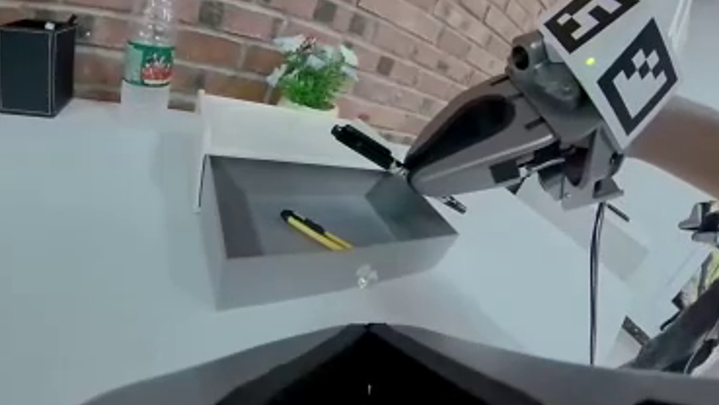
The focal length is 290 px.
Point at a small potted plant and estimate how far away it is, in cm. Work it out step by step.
Position in the image: (312, 74)
Edge pixels: (279, 67), (350, 83)
Size in pixels = √((350 - 279)² + (83 - 67)²) = 73 px
True size ≈ 11.3 cm
Distance = focal length × true size / size in pixels = 290 × 11.3 / 73 = 44.9 cm
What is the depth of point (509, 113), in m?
0.192
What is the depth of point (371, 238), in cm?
33.1
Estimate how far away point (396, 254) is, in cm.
25.8
